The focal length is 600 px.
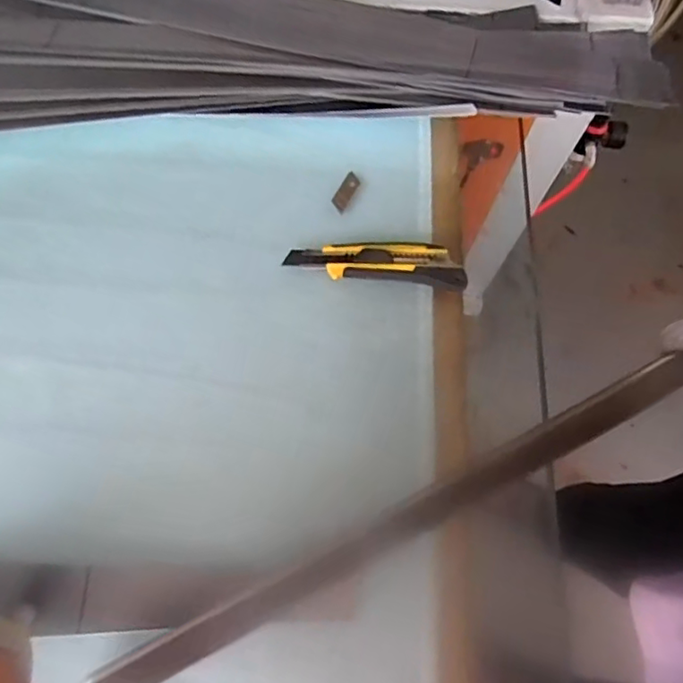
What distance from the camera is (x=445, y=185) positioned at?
610mm

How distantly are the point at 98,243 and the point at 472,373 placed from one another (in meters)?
0.973

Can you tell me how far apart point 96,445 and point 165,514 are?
84 mm

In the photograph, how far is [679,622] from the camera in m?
0.376

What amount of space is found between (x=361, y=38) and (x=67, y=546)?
0.553m

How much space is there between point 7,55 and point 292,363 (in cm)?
44.5

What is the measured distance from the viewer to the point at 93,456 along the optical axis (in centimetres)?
49.1

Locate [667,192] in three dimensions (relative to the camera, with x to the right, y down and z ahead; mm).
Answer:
(882, -403, 1618)

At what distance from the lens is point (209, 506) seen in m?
0.479

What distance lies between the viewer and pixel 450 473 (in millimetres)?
476

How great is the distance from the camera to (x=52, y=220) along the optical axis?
57.7 centimetres

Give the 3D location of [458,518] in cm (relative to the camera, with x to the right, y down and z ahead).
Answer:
(9.0, 13.6, 46.4)

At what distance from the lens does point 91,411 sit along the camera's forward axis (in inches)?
19.98

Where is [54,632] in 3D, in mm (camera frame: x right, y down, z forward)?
(-207, 209, 431)

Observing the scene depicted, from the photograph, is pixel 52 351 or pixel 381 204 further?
pixel 381 204

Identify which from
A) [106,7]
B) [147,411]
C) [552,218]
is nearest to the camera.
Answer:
[147,411]

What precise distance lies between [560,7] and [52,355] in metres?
0.670

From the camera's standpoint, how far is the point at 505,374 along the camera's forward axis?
4.476ft

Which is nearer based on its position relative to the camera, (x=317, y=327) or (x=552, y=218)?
(x=317, y=327)

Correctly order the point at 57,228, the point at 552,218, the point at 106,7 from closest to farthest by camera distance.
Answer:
the point at 57,228, the point at 106,7, the point at 552,218

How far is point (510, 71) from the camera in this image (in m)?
0.583

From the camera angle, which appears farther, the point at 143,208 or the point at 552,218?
the point at 552,218

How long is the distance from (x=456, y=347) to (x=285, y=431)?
17.2 centimetres
